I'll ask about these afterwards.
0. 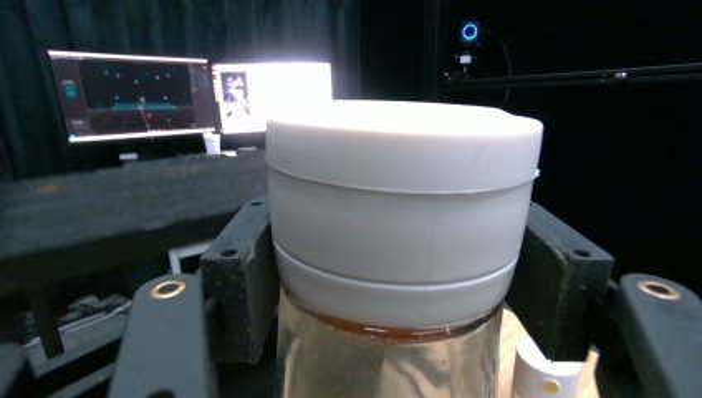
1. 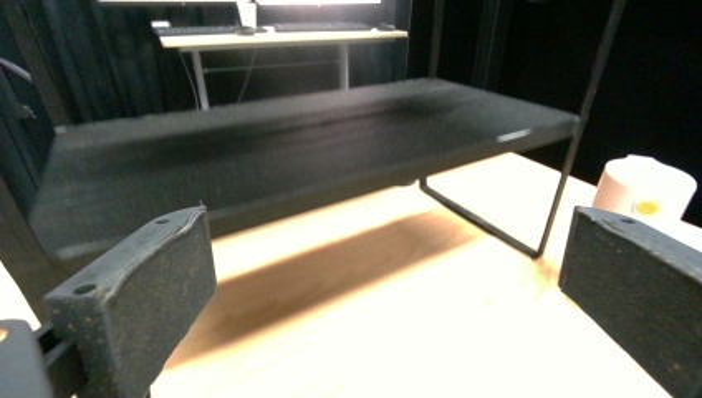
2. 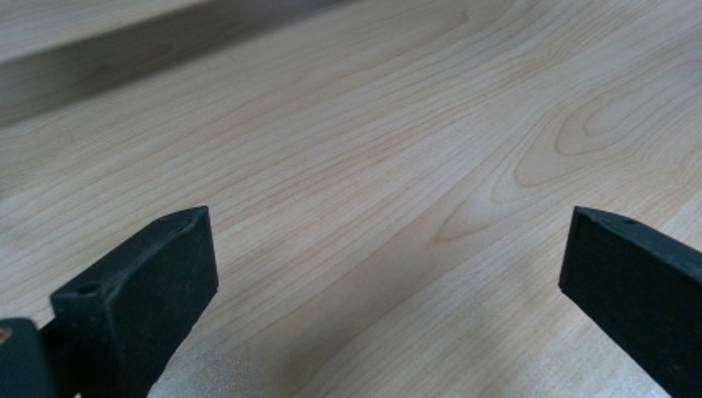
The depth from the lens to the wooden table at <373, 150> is twenty-two centimetres.
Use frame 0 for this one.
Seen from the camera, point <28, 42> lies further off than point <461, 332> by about one hundred fifty-eight centimetres.
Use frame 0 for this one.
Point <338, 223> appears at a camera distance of seven centimetres.
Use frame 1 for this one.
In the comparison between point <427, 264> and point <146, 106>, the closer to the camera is point <427, 264>.
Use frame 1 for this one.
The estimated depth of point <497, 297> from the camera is thirty-four centimetres.
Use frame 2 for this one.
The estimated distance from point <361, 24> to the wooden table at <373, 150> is seventeen centimetres.
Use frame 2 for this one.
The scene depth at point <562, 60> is twenty-eight centimetres.
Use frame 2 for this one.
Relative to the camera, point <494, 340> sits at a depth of fifteen centimetres.
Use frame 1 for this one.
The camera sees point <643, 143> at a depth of one hundred centimetres.
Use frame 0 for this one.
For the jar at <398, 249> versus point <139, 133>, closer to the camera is the jar at <398, 249>.
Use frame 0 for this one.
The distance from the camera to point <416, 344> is seven centimetres.
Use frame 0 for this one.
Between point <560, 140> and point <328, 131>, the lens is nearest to point <328, 131>.
